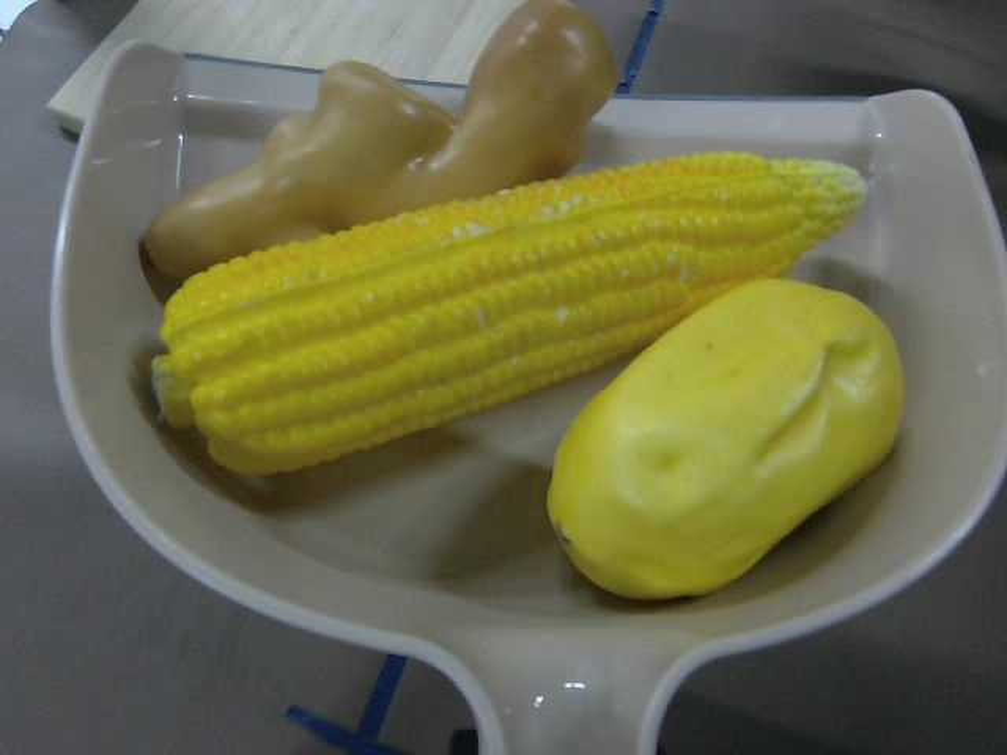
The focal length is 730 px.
Judging by the image, how wide do you think the corn is?

Edge to edge, the corn spans 1.9 inches.

Give an estimate of the overall length of the corn.

The physical length of the corn comes to roughly 7.6 inches.

What is the depth value of the corn?

The z-distance from the camera to the corn is 6.5 inches.

